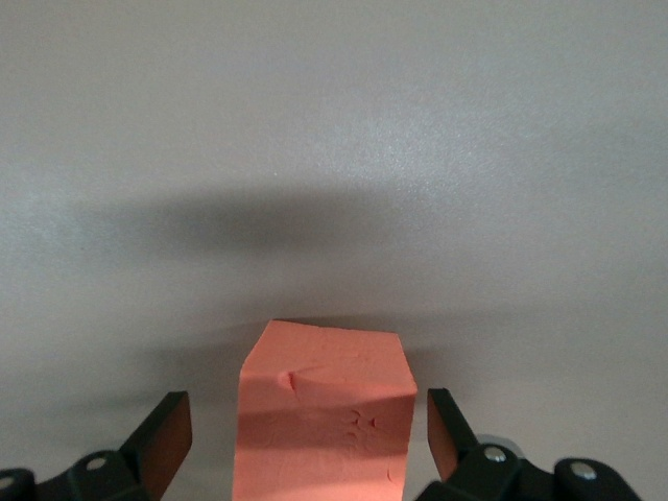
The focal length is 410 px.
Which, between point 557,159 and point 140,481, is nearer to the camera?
point 140,481

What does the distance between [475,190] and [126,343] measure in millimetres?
181

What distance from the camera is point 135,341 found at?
195mm

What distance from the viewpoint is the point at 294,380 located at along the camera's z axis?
0.140 metres

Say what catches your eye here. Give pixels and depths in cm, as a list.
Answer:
- orange block [326,408]: 14.0 cm

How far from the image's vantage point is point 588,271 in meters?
0.187

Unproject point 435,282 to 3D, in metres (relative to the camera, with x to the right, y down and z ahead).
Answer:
(0.046, 0.014, 0.189)

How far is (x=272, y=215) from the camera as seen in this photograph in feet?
0.609

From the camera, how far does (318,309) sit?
0.193 m

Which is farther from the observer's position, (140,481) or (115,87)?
(115,87)

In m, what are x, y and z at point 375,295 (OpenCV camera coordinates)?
(0.018, 0.021, 0.191)

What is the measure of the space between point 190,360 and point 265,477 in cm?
7.6

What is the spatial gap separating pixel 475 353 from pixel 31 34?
24.7 cm

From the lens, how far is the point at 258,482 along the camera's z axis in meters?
0.144

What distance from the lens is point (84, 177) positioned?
0.605 ft

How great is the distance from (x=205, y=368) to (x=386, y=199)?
0.120 m

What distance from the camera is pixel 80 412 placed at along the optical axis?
0.660 feet
